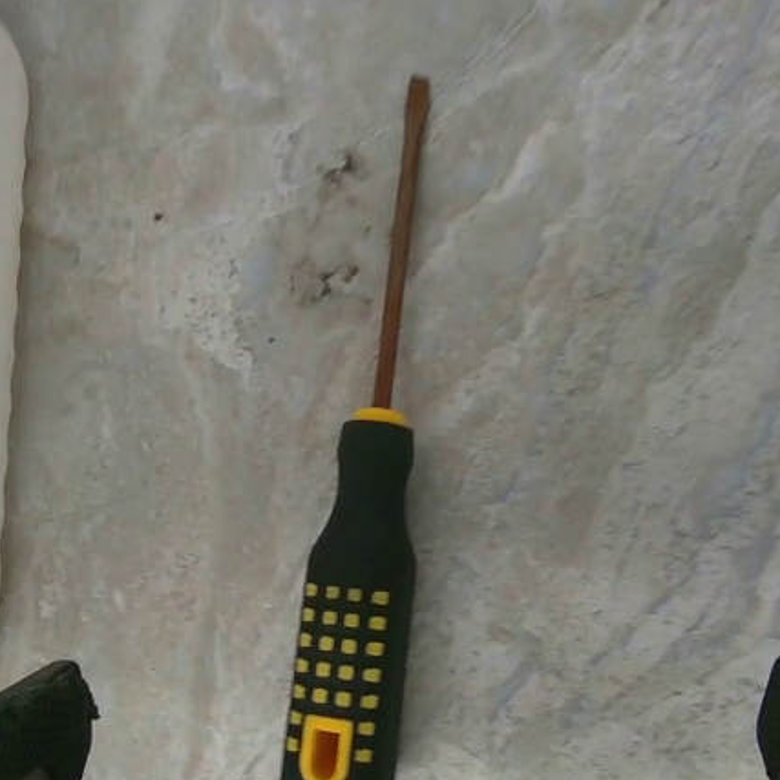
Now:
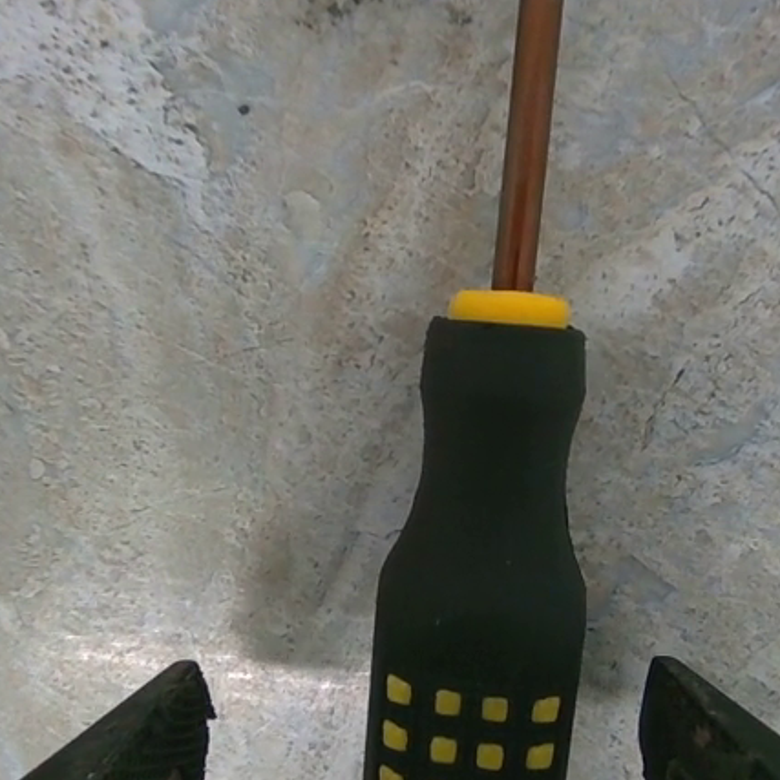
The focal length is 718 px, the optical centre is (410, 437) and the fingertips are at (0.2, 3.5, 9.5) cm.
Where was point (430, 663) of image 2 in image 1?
[325, 572]
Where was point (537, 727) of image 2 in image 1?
[375, 606]
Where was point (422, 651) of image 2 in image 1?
[324, 571]
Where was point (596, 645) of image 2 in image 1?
[438, 610]
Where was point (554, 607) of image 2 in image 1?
[387, 544]
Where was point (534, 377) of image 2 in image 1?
[388, 446]
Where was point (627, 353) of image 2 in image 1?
[446, 447]
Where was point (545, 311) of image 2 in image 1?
[394, 416]
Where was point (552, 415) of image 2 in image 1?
[397, 464]
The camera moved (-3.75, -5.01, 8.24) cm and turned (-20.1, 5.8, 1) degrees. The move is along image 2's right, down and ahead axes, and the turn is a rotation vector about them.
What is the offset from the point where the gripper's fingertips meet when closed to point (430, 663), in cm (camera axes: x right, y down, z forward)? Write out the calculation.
In image 1: (325, 572)
Lens distortion: small
Without the rotation = (325, 572) rotated by (20.1, -5.8, -1) degrees = (250, 320)
Shift in y = 320 − 663 = -343 px
Pixels from centre = 320 − 437 = -117 px
Depth = (focal length × move down − pixels from centre × move ahead) / shift = (718 × (-5.01) − (-117) × 8.24) / (-343) = (-3597.18 − (-964.08)) / (-343) = -2633.1 / (-343) = 7.7 cm
Right of the camera = (x − centre x) × depth / focal length = (430 − 410) × 7.7 / 718 = 0.2 cm
Down from the camera = (y − centre y) × depth / focal length = (663 − 437) × 7.7 / 718 = 2.4 cm
Offset = (right, down, depth) − fingertips = (0.2, 2.4, 7.7) − (0.2, 3.5, 9.5) = (0.0, -1.1, -1.8) cm
If I closed now, would that point be between the fingertips? maybe
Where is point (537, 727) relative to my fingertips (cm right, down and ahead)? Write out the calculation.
In image 1: (375, 606)
Lens distortion: small
Without the rotation = (375, 606) rotated by (20.1, -5.8, -1) degrees = (303, 352)
Shift in y = 352 − 727 = -375 px
Pixels from centre = 352 − 437 = -85 px
Depth = (focal length × move down − pixels from centre × move ahead) / shift = (718 × (-5.01) − (-85) × 8.24) / (-375) = (-3597.18 − (-700.4)) / (-375) = -2896.78 / (-375) = 7.7 cm
Right of the camera = (x − centre x) × depth / focal length = (537 − 410) × 7.7 / 718 = 1.4 cm
Down from the camera = (y − centre y) × depth / focal length = (727 − 437) × 7.7 / 718 = 3.1 cm
Offset = (right, down, depth) − fingertips = (1.4, 3.1, 7.7) − (0.2, 3.5, 9.5) = (1.2, -0.4, -1.8) cm
If I closed now, would that point be between the fingertips? maybe
